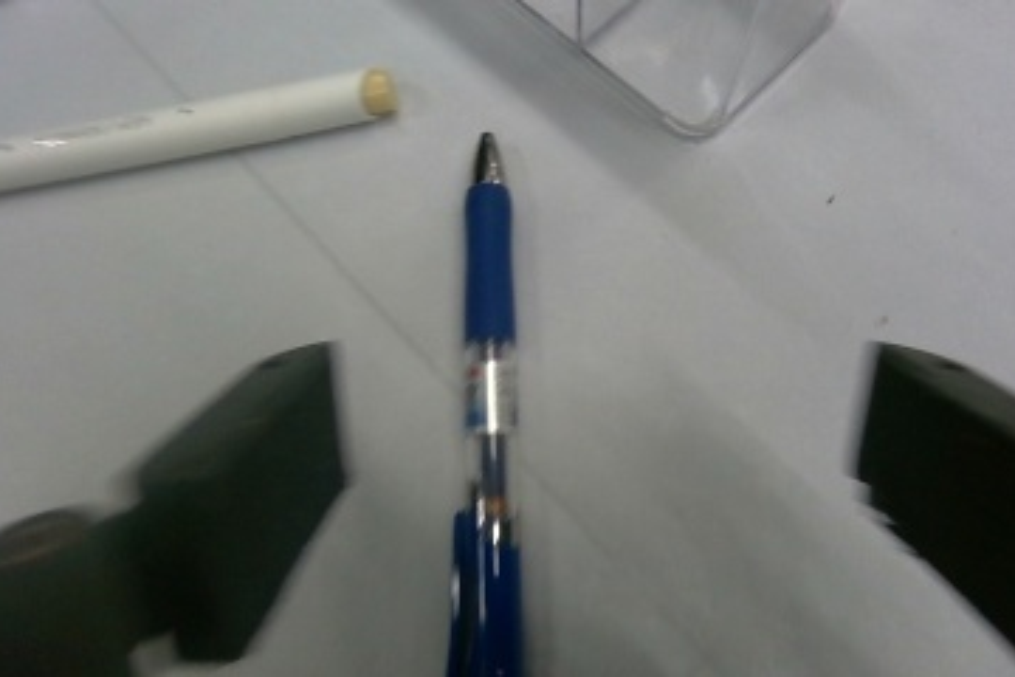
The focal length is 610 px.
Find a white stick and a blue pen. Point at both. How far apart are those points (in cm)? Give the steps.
White stick: pixel (260, 117), depth ~ 16.0 cm
Blue pen: pixel (489, 613), depth ~ 12.4 cm
Gap in the image plane ~ 13.0 cm
Depth gap = 16.0 - 12.4 = 3.6 cm
Straight-line distance = sqrt(gap in the image plane**2 + depth gap**2) = sqrt(13.0**2 + 3.6**2) = 13.5 cm
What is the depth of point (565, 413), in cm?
13.8
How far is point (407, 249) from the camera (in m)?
0.152
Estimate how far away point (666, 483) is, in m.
0.133
